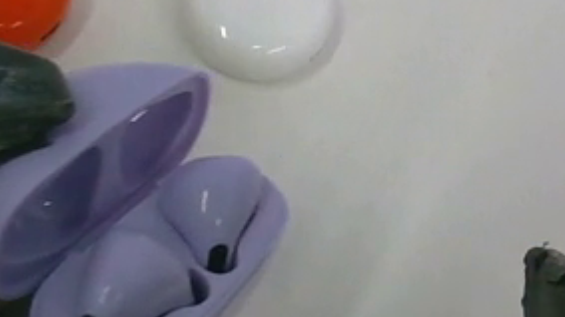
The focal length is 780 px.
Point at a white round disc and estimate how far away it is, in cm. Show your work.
Pixel: (260, 12)
Edge pixels: (184, 7), (336, 7)
Size in pixels = 336 - 184 = 152 px
Physical size ≈ 4.7 cm
Distance = focal length · physical size / size in pixels = 780 · 4.7 / 152 = 24.1 cm
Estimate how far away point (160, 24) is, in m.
0.25
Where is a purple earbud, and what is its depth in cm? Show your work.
Pixel: (212, 194)
Edge pixels: (162, 190), (248, 223)
Size in pixels = √((248 - 162)² + (223 - 190)²) = 92 px
Physical size ≈ 1.4 cm
Distance = focal length · physical size / size in pixels = 780 · 1.4 / 92 = 11.9 cm
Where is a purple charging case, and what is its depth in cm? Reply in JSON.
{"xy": [38, 212], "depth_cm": 9.8}
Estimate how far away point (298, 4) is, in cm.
24.0
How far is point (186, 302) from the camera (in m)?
0.11
